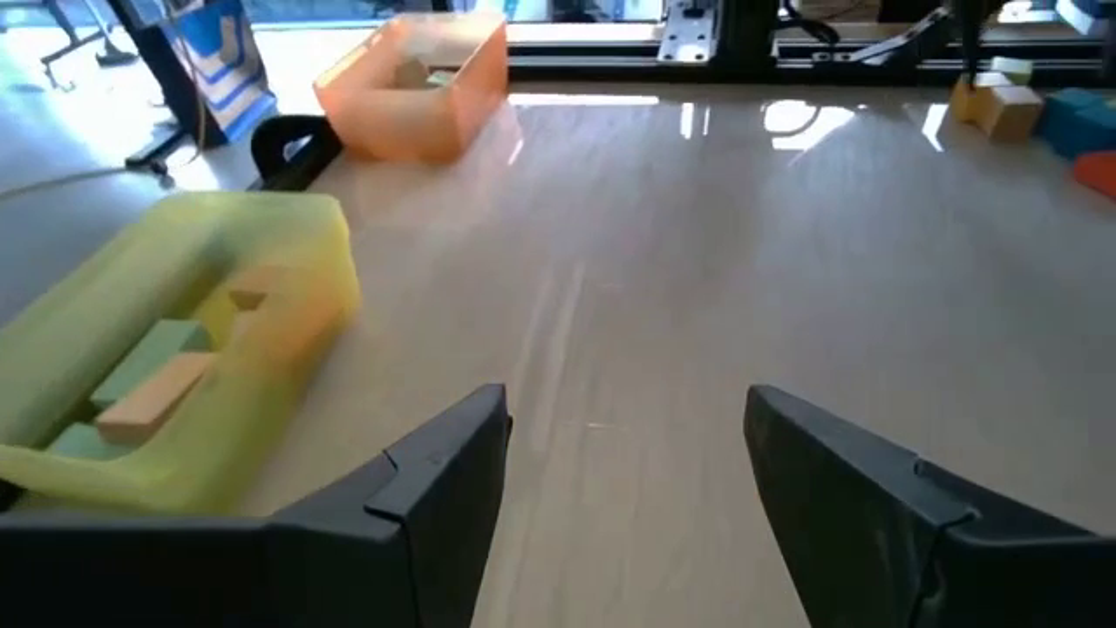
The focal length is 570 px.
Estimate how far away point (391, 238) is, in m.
0.420
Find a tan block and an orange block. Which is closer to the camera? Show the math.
Tan block: at (1008, 114), depth ≈ 43.7 cm
Orange block: at (136, 416), depth ≈ 27.8 cm
Comparison: 27.8 < 43.7
Closer to the camera: orange block
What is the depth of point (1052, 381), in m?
0.288
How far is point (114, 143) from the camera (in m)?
2.496
